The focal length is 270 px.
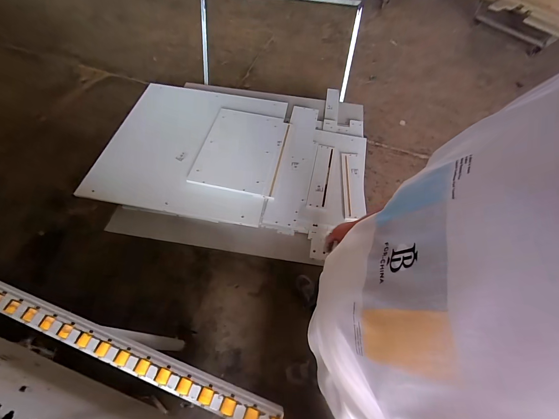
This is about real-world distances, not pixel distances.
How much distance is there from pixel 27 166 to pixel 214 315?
1.767m

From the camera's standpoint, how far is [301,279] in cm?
147.6

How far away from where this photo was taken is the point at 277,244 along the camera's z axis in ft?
3.985

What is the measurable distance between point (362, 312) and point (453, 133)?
2514mm

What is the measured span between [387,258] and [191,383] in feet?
1.635

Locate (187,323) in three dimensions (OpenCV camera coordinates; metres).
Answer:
(-0.485, 0.601, 1.409)

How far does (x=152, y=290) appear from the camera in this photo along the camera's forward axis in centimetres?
142.3

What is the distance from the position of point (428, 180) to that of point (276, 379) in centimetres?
142.8

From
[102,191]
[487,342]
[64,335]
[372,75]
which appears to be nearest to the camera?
[487,342]

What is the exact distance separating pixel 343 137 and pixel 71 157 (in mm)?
1987

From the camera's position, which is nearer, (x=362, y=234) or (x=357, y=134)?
(x=362, y=234)

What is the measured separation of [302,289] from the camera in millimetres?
1434

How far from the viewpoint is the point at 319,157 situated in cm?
137.0

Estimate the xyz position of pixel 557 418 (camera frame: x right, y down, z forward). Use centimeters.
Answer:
(15.0, 11.3, 14.4)

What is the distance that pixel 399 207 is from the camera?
30.7 cm

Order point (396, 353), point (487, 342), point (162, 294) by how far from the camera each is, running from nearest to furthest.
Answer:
1. point (487, 342)
2. point (396, 353)
3. point (162, 294)

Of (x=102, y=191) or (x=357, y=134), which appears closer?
(x=102, y=191)

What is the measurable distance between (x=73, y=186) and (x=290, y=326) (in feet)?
6.240

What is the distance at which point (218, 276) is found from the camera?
154.3cm

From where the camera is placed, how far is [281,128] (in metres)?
1.434

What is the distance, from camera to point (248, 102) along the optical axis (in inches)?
61.77

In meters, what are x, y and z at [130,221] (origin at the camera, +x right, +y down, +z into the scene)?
(-0.673, 0.054, 1.207)

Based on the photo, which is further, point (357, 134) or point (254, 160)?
point (357, 134)
